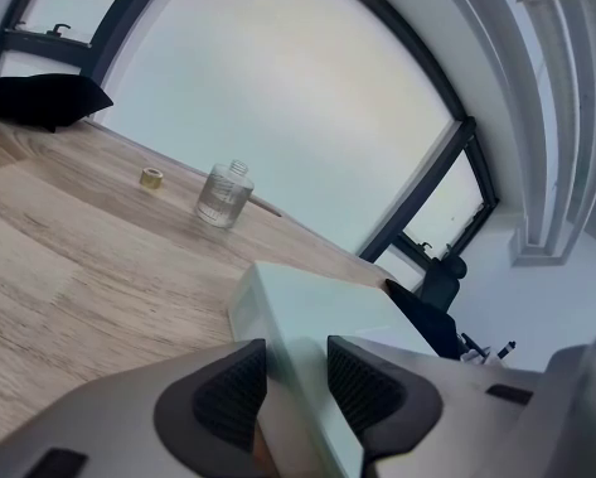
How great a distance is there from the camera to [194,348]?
113 mm

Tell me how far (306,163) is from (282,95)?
305 millimetres

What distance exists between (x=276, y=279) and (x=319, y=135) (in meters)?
0.811

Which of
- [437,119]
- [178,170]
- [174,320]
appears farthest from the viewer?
[437,119]

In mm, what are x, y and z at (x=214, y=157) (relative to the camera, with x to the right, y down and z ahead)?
(-348, -349, 733)

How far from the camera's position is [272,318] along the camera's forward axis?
11.9 cm

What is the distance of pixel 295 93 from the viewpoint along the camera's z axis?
679 millimetres

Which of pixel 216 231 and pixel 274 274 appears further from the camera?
pixel 216 231

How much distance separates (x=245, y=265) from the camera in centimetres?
23.2

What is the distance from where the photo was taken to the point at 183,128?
0.647 meters

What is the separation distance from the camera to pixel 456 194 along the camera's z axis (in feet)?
3.528

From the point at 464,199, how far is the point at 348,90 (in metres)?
1.119

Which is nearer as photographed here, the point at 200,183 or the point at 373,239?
the point at 200,183

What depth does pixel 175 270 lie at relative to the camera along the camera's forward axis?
0.158 metres

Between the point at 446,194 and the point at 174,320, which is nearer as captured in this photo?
the point at 174,320

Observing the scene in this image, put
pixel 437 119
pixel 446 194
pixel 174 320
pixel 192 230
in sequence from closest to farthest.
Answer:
pixel 174 320 < pixel 192 230 < pixel 437 119 < pixel 446 194

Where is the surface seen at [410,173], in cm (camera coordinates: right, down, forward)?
(63.7, -37.8, 97.3)

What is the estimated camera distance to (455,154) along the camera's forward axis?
88.0cm

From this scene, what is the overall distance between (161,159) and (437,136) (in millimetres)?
1297

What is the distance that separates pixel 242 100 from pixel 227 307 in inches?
31.56

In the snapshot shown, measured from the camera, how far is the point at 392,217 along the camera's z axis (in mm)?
1050

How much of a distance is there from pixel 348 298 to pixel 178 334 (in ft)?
0.511

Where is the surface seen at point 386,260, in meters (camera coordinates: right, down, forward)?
(0.583, 0.138, 1.187)
